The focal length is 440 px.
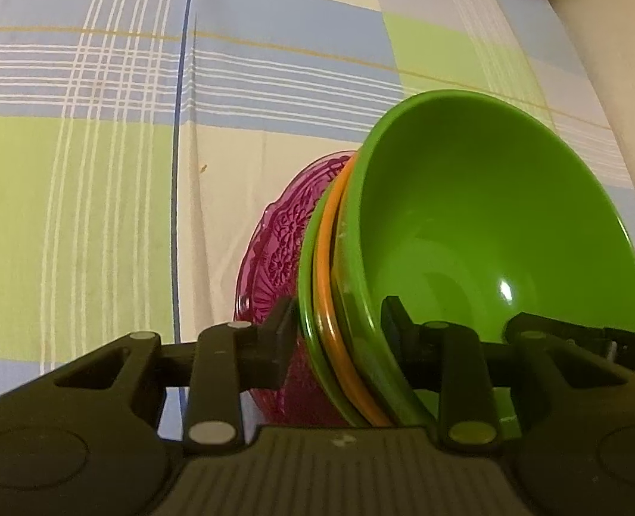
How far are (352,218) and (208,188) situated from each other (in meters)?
0.154

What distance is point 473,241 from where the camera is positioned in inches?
8.16

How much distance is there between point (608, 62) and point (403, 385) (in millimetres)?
520

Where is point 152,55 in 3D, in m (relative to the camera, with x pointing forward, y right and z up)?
(0.269, -0.117, 0.135)

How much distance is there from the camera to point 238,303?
19.3 centimetres

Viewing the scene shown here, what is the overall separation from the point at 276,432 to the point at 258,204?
20.9 centimetres

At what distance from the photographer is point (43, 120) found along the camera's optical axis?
231mm

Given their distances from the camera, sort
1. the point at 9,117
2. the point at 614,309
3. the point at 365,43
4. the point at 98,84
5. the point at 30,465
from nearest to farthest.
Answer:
the point at 30,465, the point at 614,309, the point at 9,117, the point at 98,84, the point at 365,43

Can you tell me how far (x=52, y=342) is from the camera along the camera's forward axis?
0.202 m

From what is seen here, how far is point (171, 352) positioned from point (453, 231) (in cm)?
14.8

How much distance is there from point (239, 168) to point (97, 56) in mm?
131

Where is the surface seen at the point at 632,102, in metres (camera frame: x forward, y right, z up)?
(0.393, 0.362, 0.167)

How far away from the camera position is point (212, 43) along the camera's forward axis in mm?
286

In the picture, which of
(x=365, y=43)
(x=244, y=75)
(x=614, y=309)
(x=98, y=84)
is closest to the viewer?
(x=614, y=309)

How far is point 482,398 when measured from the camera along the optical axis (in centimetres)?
7.2

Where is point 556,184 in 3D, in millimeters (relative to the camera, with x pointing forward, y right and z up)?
(180, 109, 31)

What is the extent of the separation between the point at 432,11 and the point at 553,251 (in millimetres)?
300

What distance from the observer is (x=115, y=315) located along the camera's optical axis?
21.9 centimetres

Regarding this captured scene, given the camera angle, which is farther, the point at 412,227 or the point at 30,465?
the point at 412,227

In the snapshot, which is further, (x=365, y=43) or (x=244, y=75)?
(x=365, y=43)

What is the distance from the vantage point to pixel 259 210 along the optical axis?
0.861 feet

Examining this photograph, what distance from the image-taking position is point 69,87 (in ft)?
0.793

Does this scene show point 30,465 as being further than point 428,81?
No
